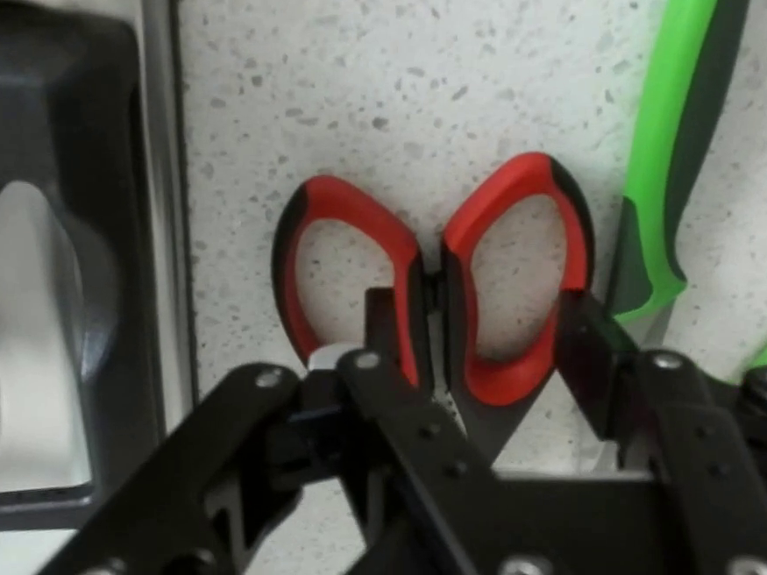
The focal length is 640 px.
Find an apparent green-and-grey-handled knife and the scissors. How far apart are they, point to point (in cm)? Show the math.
Apparent green-and-grey-handled knife: at (693, 56), depth ≈ 15.4 cm
Scissors: at (491, 387), depth ≈ 20.1 cm
Difference in the image plane ≈ 9.7 cm
Depth difference = 20.1 - 15.4 = 4.7 cm
Distance = √(difference in the image plane² + depth difference²) = √(9.7² + 4.7²) = 10.8 cm
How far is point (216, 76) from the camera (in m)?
0.17
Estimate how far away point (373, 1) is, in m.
0.16
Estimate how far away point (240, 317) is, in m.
0.20
